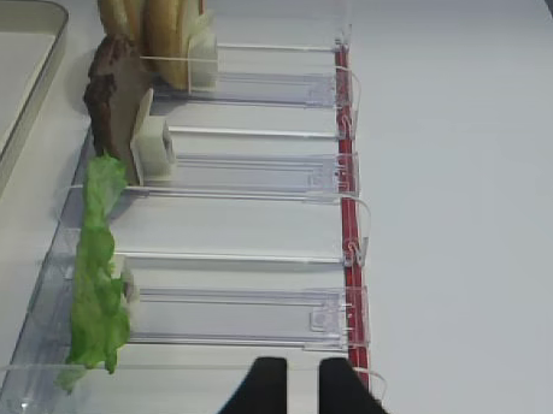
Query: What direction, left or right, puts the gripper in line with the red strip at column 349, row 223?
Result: Right, judging by the image.
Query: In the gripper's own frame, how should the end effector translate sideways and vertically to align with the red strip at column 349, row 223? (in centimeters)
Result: The gripper should go 3.0 cm right and 4.8 cm down.
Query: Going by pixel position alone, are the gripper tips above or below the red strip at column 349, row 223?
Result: The gripper tips appear below the red strip at column 349, row 223 in the image.
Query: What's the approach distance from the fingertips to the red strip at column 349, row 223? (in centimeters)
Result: About 26.4 cm, forward only.
